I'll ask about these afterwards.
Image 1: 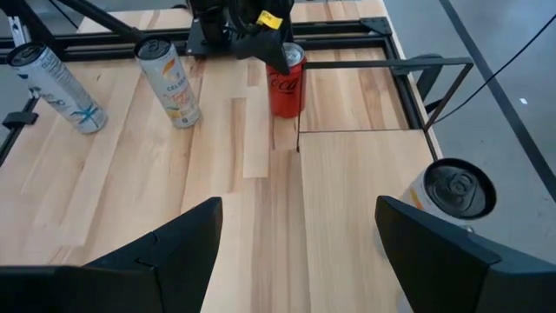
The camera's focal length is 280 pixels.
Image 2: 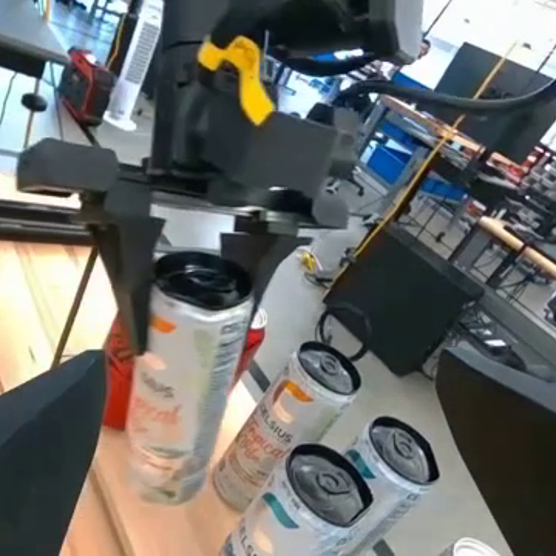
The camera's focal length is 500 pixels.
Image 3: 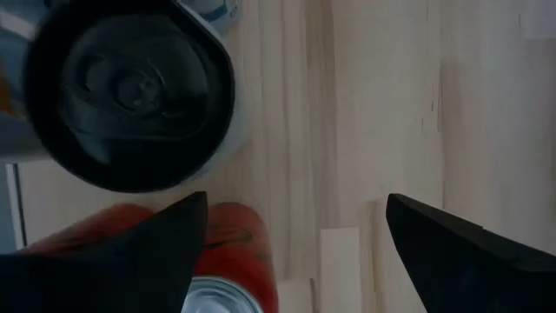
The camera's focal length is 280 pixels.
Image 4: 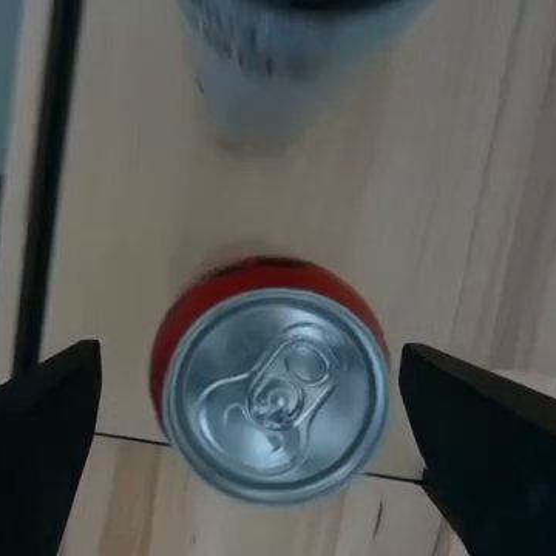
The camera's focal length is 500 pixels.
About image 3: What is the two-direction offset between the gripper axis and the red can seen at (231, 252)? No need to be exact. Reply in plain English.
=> In the plane normal to the approach direction, the tool must move to align with the red can seen at (231, 252) by 0.03 meters to the left and 0.03 meters down.
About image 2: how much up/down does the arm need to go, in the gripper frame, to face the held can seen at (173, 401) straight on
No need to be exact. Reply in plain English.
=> In the end effector frame, the vertical misalignment between the approach axis and the held can seen at (173, 401) is 0.10 meters down.
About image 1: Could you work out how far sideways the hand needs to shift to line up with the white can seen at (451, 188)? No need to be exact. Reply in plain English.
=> To be in line with the white can seen at (451, 188), the fingertips should slide 0.13 meters to the right.
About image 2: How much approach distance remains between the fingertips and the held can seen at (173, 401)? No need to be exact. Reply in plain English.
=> Ignoring sideways offset, the held can seen at (173, 401) is ahead of the fingertips along the approach axis by 0.13 meters.
